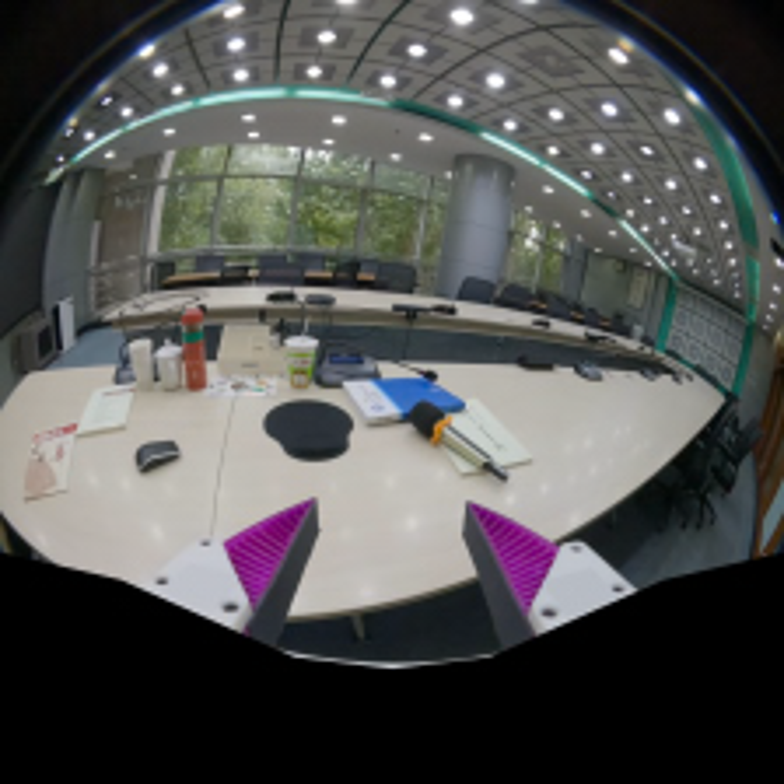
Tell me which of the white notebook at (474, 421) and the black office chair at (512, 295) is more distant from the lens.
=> black office chair
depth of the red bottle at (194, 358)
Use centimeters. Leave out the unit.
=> 69.9
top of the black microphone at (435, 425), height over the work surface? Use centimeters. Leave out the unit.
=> 7.2
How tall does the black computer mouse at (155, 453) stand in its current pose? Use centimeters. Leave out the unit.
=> 3.0
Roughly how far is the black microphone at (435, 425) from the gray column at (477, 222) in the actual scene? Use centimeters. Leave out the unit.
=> 416.8
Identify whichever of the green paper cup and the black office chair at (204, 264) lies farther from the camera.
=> black office chair
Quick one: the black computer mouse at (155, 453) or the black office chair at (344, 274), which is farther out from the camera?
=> black office chair
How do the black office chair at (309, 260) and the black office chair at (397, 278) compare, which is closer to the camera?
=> black office chair at (397, 278)
